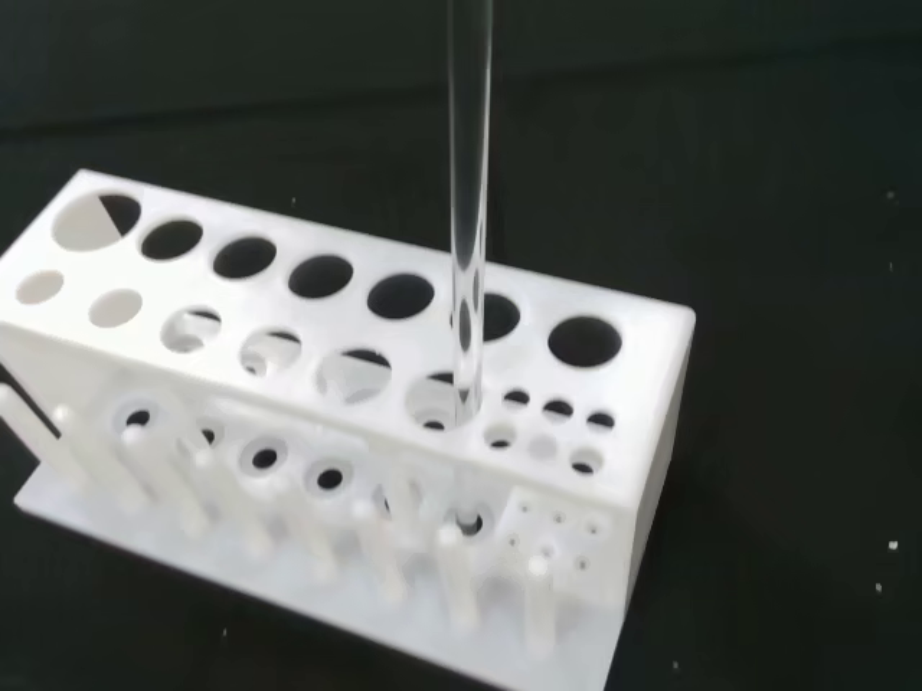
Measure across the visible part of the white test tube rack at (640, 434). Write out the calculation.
Physical span ~ 13.0 cm
Opposite edges: (279, 602), (364, 235)
Span in the image = sqrt((364 - 279)**2 + (602 - 235)**2) = 377 px
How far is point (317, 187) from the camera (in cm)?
43.8
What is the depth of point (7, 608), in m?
0.319
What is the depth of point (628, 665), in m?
0.288
